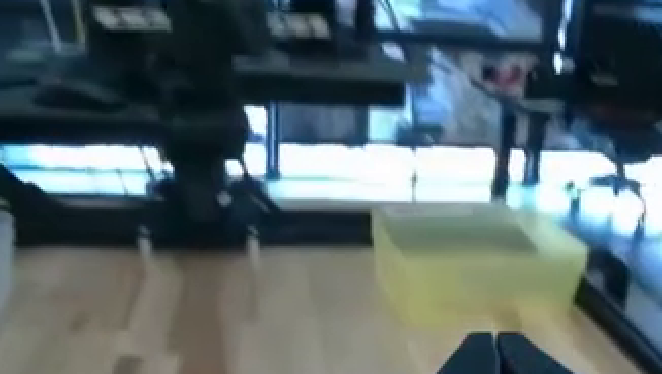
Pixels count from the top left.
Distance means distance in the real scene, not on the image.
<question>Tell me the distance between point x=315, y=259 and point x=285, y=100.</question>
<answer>43.8 cm</answer>
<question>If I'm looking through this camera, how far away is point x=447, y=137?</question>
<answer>367.7 cm</answer>
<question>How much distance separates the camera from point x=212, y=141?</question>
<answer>69.2 cm</answer>
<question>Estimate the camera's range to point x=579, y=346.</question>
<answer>53.8 cm</answer>
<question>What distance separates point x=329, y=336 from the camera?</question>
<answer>54.9 cm</answer>
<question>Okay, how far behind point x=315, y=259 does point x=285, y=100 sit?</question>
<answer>37.9 cm</answer>
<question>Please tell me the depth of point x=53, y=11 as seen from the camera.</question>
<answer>335.0 cm</answer>
